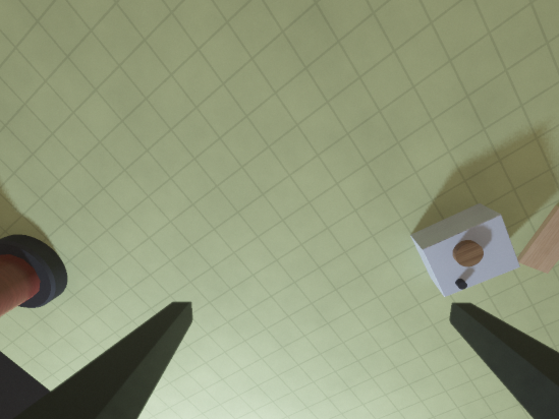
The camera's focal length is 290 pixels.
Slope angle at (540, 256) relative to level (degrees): 0
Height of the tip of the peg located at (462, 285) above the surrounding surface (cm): 0.7
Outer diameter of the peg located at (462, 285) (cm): 0.8
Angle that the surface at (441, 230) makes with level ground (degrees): 90
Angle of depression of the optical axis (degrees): 71
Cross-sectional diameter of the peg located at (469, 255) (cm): 2.4
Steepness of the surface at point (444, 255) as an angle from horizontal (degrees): 0
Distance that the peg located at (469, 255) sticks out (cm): 0.7
